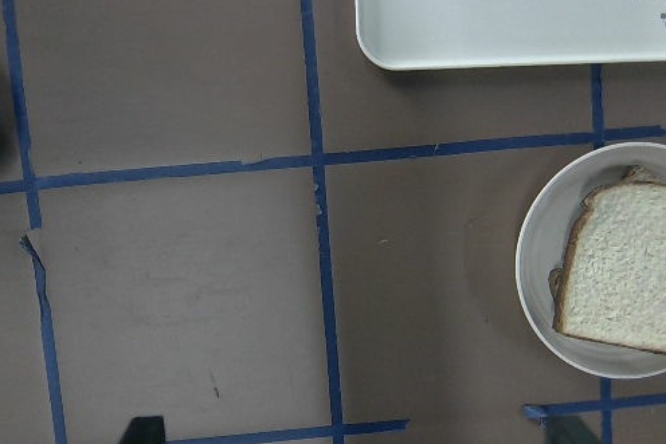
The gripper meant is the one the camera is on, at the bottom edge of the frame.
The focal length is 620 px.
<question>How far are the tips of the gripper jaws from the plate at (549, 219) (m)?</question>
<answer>The plate at (549, 219) sits 0.420 m from the gripper's fingertips.</answer>
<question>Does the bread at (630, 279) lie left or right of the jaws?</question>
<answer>To line up with the bread at (630, 279), the gripper must shift right.</answer>
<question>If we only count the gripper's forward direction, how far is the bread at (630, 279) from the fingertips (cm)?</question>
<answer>For the fingertips to be even with the bread at (630, 279), the arm must advance 34.4 cm.</answer>
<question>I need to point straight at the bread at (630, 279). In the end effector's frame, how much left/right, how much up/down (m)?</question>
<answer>The alignment correction needed for the bread at (630, 279) in the gripper's own frame is 0.251 m to the right and 0.039 m down.</answer>
